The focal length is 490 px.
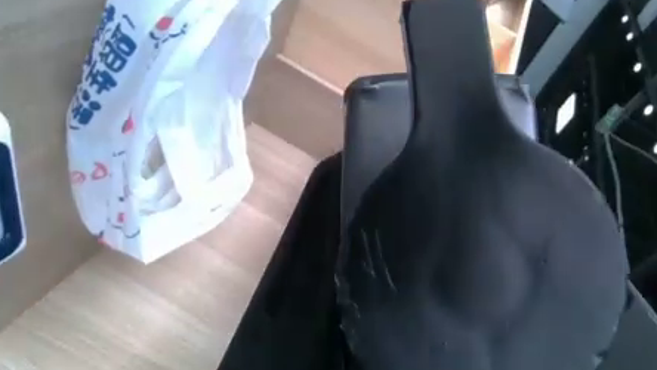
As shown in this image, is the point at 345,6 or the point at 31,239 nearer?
the point at 31,239

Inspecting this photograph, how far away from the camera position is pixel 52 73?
1.222ft

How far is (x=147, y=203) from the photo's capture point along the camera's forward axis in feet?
1.510

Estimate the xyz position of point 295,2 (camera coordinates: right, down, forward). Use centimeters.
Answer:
(-4.6, -26.6, 71.7)

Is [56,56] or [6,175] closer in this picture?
[6,175]

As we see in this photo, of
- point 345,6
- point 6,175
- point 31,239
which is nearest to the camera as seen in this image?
point 6,175

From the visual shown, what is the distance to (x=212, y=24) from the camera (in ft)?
1.123

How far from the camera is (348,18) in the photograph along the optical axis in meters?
0.744

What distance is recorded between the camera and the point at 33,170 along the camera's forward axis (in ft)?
1.369

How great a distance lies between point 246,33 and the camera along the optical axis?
52.9 centimetres

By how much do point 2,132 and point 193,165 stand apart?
27.4 cm

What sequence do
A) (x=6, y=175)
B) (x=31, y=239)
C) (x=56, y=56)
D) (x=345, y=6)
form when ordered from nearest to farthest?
(x=6, y=175), (x=56, y=56), (x=31, y=239), (x=345, y=6)

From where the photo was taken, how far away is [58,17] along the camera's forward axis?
1.130 ft

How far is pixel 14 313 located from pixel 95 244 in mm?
105

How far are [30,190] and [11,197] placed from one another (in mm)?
138

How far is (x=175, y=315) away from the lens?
1.850 ft

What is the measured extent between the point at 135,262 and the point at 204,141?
170 mm

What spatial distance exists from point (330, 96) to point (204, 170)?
1.021 ft

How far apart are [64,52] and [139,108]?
0.062 m

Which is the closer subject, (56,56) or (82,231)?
(56,56)

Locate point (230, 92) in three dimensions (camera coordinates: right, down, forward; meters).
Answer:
(-0.109, -0.105, 0.565)

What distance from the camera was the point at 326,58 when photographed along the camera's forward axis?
0.790 m

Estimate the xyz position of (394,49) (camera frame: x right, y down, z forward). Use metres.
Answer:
(0.103, -0.208, 0.742)
